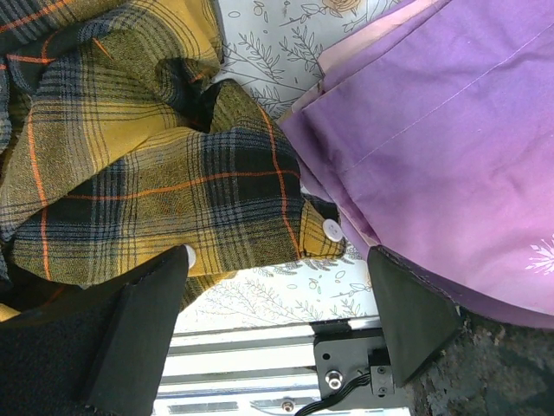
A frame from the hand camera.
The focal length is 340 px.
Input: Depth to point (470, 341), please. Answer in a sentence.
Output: From the lens, point (470, 341) is about 7.8 cm away.
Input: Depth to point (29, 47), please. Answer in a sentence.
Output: From the lens, point (29, 47) is about 15.6 cm away.
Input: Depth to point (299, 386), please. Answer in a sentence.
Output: From the lens, point (299, 386) is about 29.4 cm away.
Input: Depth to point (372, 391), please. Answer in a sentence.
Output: From the lens, point (372, 391) is about 27.7 cm away.
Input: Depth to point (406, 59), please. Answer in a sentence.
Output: From the lens, point (406, 59) is about 21.0 cm away.
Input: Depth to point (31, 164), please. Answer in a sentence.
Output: From the lens, point (31, 164) is about 16.1 cm away.
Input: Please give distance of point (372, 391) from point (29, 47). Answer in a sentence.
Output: The distance separating point (372, 391) and point (29, 47) is roughly 32.0 cm.
